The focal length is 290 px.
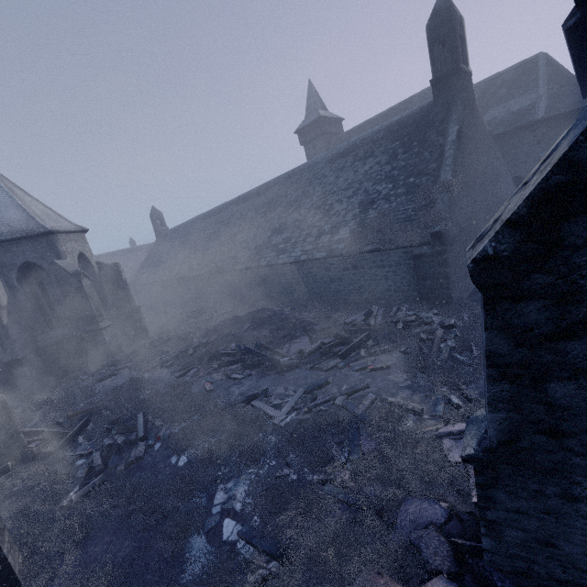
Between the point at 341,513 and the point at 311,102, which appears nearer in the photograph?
the point at 341,513

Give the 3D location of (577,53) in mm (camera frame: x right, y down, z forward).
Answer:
(7382, -6237, 7633)

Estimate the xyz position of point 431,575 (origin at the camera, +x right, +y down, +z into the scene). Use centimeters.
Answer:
(164, 334, 348)

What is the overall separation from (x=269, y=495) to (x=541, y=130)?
2597 centimetres

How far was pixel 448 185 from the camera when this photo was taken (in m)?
11.5

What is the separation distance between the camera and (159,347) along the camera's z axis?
16.7 m

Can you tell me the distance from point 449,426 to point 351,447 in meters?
1.92

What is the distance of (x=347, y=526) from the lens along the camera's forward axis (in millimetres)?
4473

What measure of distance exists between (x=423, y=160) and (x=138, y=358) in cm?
1775

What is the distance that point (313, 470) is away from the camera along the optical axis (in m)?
5.62

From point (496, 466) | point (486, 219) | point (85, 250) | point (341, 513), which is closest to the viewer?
point (496, 466)

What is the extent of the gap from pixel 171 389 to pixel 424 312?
9.76 meters

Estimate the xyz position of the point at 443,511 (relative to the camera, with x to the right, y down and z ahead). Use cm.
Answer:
(203, 295, 398)

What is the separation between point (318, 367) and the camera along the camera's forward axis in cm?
962

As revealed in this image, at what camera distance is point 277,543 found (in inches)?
176

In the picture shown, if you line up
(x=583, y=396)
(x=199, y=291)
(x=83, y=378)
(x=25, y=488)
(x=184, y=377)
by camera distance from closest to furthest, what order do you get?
(x=583, y=396), (x=25, y=488), (x=184, y=377), (x=83, y=378), (x=199, y=291)

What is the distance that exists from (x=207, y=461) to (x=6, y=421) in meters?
6.53

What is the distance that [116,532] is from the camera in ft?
18.6

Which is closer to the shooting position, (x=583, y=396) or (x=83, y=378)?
(x=583, y=396)

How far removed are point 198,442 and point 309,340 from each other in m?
5.47

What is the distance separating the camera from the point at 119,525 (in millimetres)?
5824

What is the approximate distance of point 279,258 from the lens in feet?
59.8
